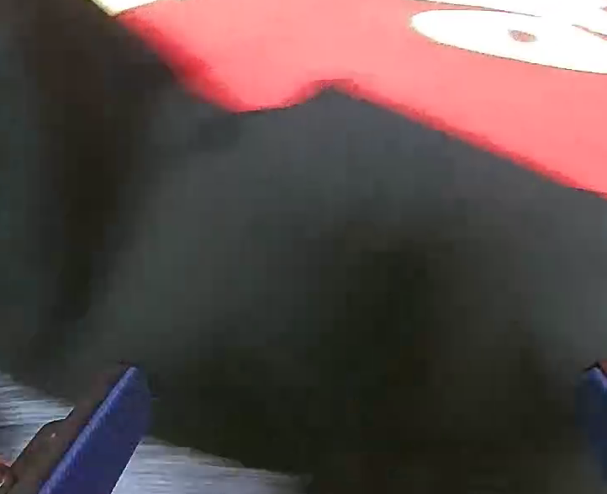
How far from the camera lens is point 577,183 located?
0.243 metres

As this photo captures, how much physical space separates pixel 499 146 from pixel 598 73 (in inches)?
4.56

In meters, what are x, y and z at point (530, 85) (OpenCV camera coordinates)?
(0.139, -0.099, 0.286)

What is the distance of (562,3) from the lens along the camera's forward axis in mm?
354

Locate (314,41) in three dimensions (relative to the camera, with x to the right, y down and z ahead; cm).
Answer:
(0.5, -13.7, 32.8)

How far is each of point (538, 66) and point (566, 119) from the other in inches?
2.08

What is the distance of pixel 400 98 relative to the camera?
0.286 metres

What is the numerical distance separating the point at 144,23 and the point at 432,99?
245mm

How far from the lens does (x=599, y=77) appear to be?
0.951 feet

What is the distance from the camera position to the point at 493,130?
0.872ft

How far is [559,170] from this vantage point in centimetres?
24.8

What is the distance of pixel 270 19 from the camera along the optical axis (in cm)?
35.4

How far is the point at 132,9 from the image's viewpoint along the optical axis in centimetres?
40.3

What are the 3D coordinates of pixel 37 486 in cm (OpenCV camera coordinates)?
(-4.5, 3.9, 7.1)

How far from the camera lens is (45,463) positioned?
0.256ft
